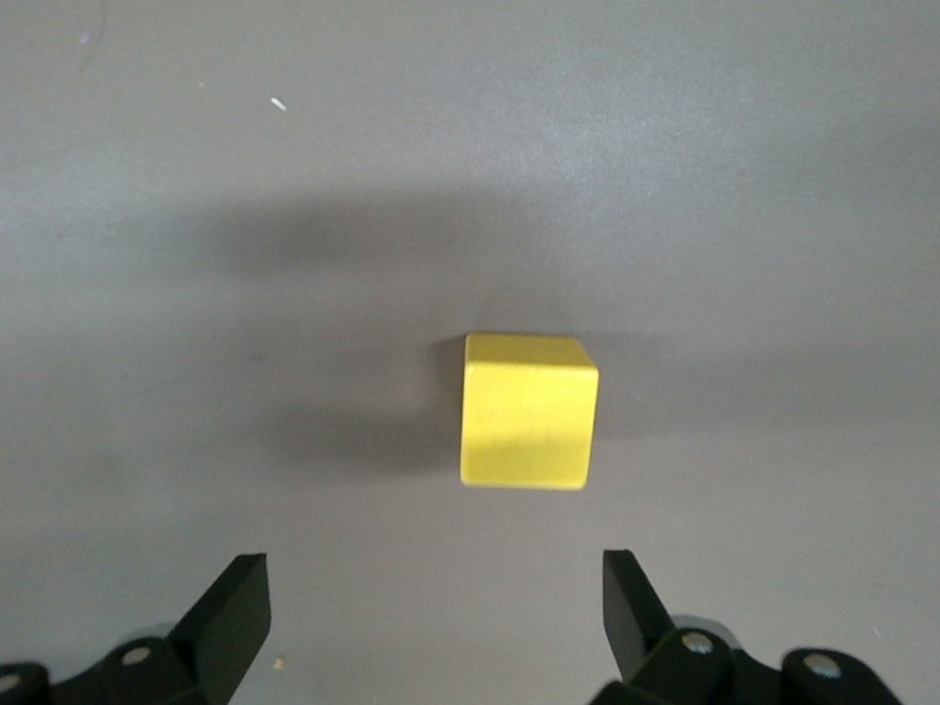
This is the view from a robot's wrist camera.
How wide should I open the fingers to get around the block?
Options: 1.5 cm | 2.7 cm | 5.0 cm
5.0 cm
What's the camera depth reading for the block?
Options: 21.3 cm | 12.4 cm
21.3 cm
